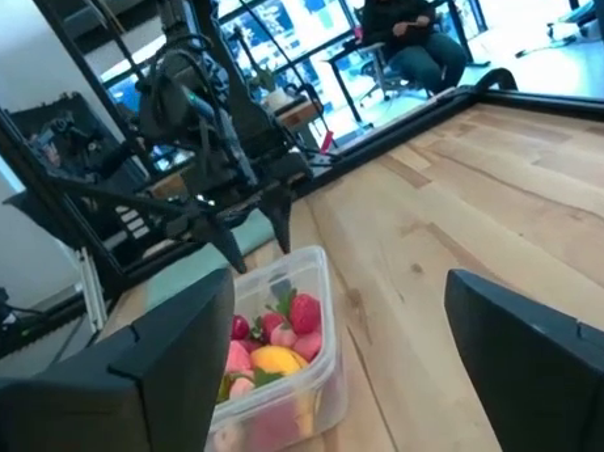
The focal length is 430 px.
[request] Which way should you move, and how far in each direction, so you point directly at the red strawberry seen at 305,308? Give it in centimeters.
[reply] To face the red strawberry seen at 305,308 head-on, the hand should translate 1.5 cm left and 14.4 cm down.
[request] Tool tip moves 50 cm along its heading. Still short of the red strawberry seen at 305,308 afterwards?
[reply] no
